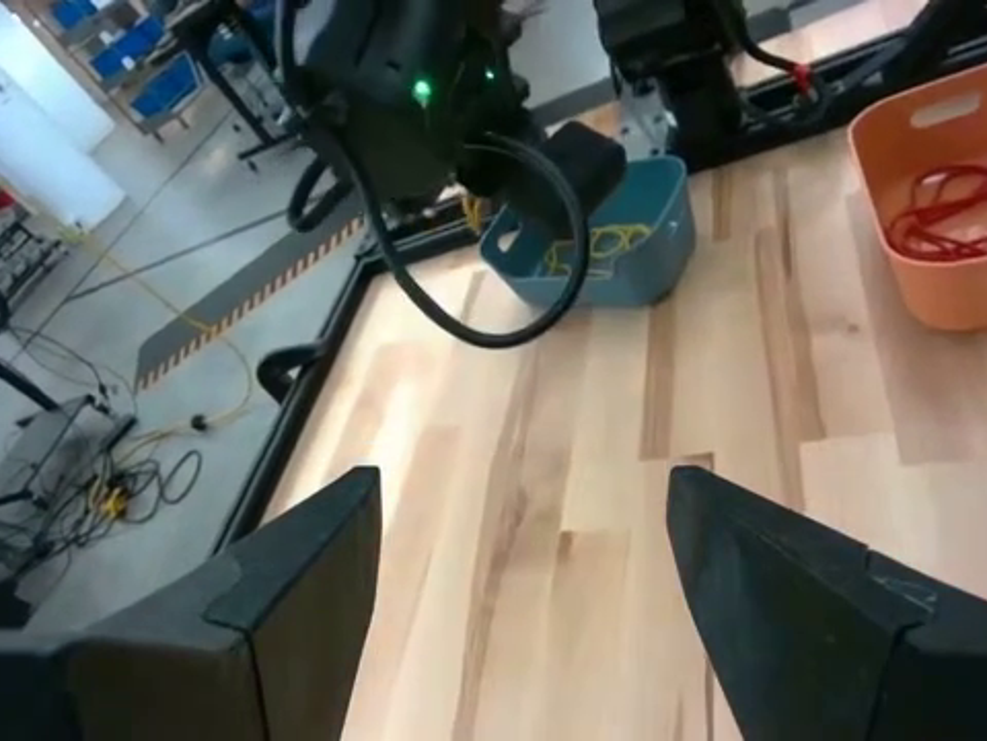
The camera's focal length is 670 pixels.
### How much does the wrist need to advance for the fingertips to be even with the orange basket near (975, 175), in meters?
0.318 meters.

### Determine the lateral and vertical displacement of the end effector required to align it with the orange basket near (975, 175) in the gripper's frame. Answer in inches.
Right: 11.6 inches / up: 1.3 inches.

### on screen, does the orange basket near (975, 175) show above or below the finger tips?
Above.

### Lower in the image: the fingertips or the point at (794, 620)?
The point at (794, 620).

